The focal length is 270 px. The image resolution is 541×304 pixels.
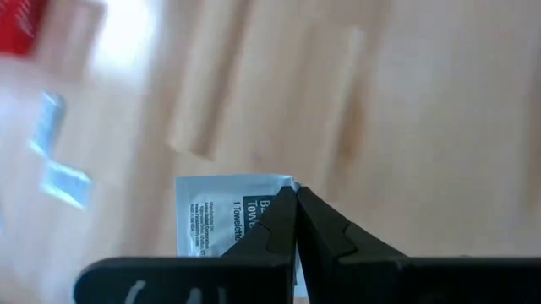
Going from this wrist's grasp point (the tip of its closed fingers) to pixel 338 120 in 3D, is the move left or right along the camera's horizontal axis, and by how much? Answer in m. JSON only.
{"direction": "right", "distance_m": 0.032}

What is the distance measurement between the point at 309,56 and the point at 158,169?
0.14m

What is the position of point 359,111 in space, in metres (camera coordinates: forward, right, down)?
(0.170, 0.054, -0.027)

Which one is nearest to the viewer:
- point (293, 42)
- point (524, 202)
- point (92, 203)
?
point (524, 202)

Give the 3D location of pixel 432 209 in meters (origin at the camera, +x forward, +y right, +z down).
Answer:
(0.153, 0.090, 0.030)

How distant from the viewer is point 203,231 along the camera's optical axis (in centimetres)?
10.5

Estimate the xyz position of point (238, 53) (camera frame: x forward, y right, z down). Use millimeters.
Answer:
(201, -25, -75)

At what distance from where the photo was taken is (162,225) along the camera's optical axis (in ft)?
0.69

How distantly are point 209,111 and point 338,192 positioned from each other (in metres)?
0.11

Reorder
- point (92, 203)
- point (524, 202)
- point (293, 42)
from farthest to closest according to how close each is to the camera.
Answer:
point (92, 203) > point (293, 42) > point (524, 202)

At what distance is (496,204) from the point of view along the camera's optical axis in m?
0.14

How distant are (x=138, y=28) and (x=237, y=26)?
0.10 meters

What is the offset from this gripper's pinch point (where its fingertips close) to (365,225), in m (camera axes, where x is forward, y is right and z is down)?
(0.054, 0.046, 0.023)

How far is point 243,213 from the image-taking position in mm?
105

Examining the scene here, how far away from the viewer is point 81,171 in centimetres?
24.4

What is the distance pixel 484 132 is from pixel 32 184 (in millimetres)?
372

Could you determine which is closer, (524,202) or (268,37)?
(524,202)

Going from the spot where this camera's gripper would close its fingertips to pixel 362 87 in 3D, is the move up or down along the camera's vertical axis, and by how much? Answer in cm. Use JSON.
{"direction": "up", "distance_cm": 6.1}

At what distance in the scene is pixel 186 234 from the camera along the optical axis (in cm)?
10.5

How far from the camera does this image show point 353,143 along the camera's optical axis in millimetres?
170

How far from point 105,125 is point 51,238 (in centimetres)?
11.8

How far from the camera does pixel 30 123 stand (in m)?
0.27

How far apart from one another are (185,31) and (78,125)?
0.14 metres

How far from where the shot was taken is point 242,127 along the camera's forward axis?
0.642 feet

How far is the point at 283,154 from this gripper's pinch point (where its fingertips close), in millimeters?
77

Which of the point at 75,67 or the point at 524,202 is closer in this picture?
the point at 524,202

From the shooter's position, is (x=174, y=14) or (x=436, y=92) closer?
(x=436, y=92)
